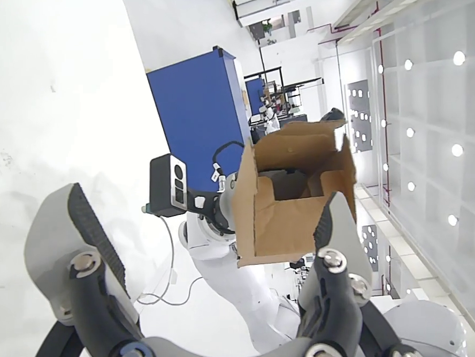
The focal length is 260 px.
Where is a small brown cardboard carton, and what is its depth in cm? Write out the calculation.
Pixel: (276, 206)
Edges: (288, 124), (299, 258)
Apparent span = sqrt((299 - 288)^2 + (258 - 124)^2) = 134 px
True span: about 9.6 cm
Depth = focal length * true span / apparent span = 260 * 9.6 / 134 = 18.6 cm
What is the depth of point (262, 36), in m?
6.771
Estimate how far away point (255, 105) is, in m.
2.865
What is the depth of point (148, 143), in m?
0.582
